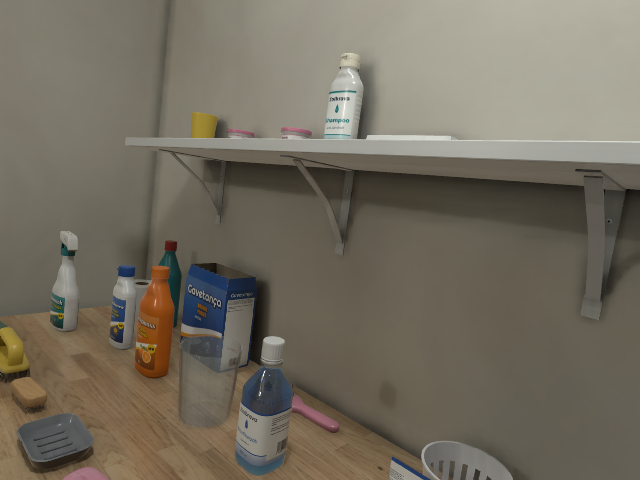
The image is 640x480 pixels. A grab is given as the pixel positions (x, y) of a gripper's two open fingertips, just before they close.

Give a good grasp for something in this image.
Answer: [[5, 406], [48, 394]]

